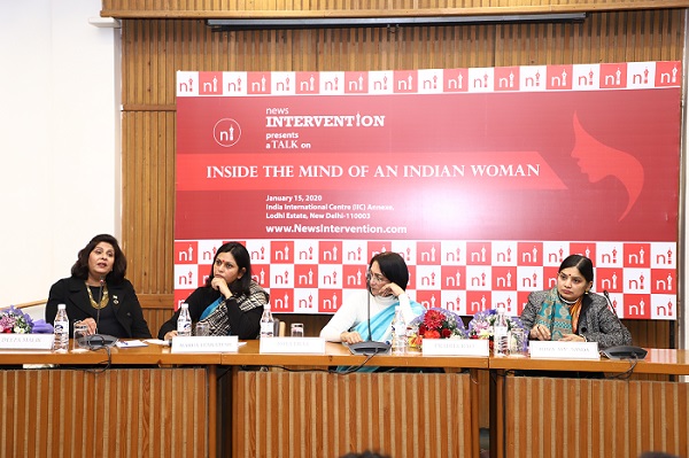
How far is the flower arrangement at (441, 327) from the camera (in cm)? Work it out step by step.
Edges: (409, 341), (466, 330)
Physical span ≈ 24.6 cm
Apparent span = √((466 - 409)² + (341 - 330)²) = 58 px
Focal length ≈ 720 px
Depth = focal length · physical span / apparent span = 720 · 24.6 / 58 = 305.4 cm
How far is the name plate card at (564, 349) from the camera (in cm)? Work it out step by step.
Edges: (528, 349), (599, 351)
Physical span ≈ 28.2 cm
Apparent span = √((599 - 528)² + (351 - 349)²) = 71 px
Depth = focal length · physical span / apparent span = 720 · 28.2 / 71 = 286.0 cm
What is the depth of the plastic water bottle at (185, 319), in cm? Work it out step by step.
Edges: (184, 302), (184, 336)
Physical span ≈ 15.9 cm
Apparent span = 336 - 302 = 34 px
Depth = focal length · physical span / apparent span = 720 · 15.9 / 34 = 336.7 cm
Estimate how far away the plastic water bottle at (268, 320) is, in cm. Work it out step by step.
Edges: (266, 304), (267, 337)
Physical span ≈ 15.6 cm
Apparent span = √((267 - 266)² + (337 - 304)²) = 33 px
Depth = focal length · physical span / apparent span = 720 · 15.6 / 33 = 340.4 cm
